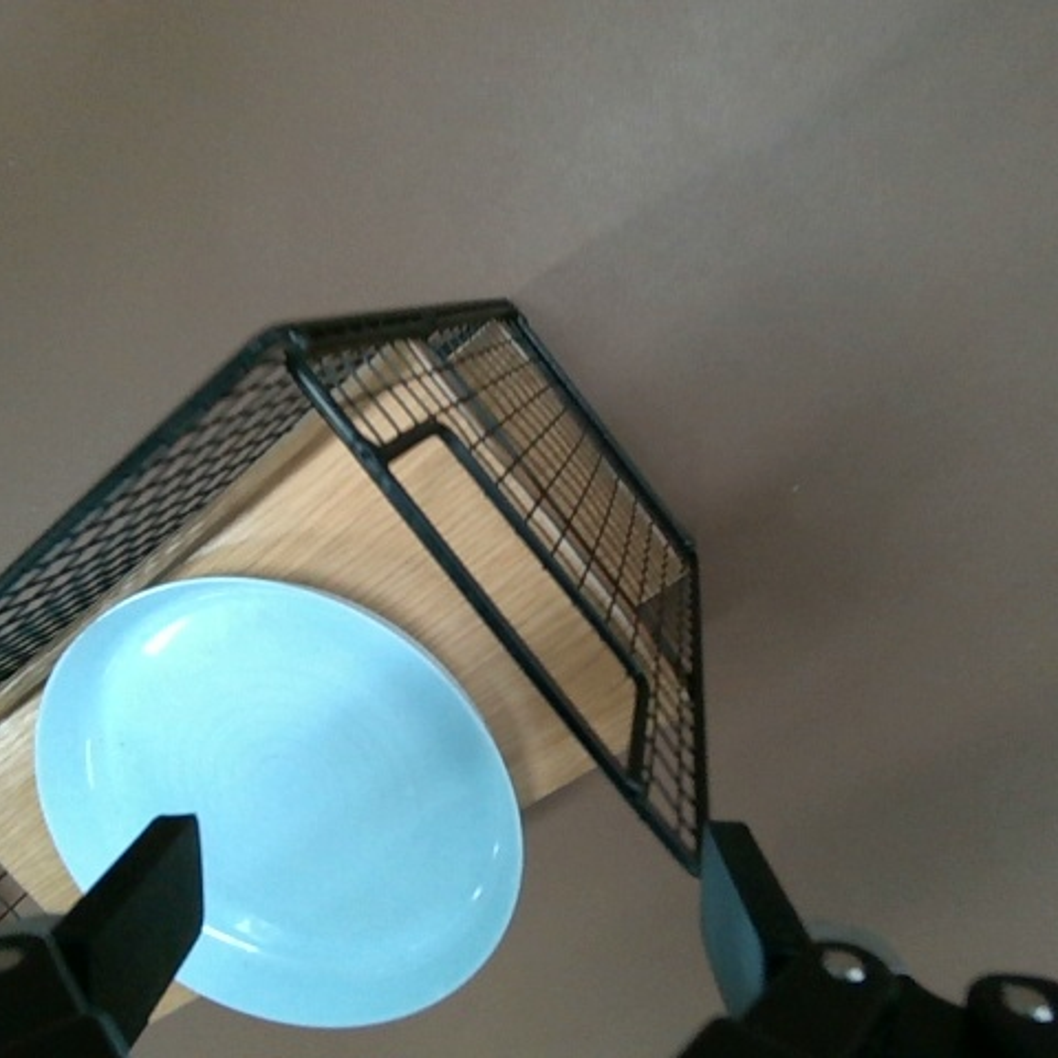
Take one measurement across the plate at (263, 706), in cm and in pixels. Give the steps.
True size: about 17.9 cm
Edges: (99, 620), (470, 975)
Size in the image = sqrt((470 - 99)^2 + (975 - 620)^2) = 513 px
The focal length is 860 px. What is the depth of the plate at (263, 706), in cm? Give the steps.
Distance from the camera = focal length * true size / size in the image = 860 * 17.9 / 513 = 30.0 cm
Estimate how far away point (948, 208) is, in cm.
36.1
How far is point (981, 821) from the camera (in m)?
0.435
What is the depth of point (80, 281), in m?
0.442
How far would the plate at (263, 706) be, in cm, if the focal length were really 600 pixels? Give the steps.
Distance from the camera = focal length * true size / size in the image = 600 * 17.9 / 513 = 20.9 cm
